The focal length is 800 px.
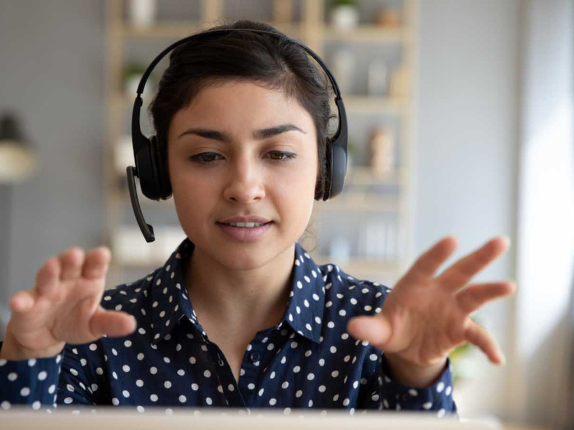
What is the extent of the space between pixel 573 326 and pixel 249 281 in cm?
351

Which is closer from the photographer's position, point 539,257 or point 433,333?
point 433,333

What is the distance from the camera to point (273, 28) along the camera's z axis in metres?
1.26

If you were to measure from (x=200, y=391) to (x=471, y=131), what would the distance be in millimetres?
3835

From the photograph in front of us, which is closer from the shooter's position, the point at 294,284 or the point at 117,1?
the point at 294,284

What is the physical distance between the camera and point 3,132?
4.38 meters

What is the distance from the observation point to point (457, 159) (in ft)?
15.5

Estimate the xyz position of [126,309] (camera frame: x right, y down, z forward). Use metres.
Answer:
(-0.25, 0.15, 1.24)

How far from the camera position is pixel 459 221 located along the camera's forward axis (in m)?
4.73

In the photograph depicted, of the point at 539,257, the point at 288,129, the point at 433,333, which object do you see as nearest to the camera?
the point at 433,333

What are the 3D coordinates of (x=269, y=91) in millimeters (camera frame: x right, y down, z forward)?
(-25, -177, 1143)

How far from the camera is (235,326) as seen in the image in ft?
3.96

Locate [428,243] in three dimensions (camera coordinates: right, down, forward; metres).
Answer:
(0.83, 0.17, 4.73)

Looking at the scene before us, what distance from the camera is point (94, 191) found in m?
4.77

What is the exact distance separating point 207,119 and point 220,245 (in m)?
0.18

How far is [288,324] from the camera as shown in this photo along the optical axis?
117cm

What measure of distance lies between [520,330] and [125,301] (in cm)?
372

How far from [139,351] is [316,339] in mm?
262

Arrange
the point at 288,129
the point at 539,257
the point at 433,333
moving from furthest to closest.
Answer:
the point at 539,257 → the point at 288,129 → the point at 433,333

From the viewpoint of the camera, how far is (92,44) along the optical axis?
475 cm

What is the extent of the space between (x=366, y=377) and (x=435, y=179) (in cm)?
367

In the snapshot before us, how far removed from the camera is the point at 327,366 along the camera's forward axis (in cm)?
118
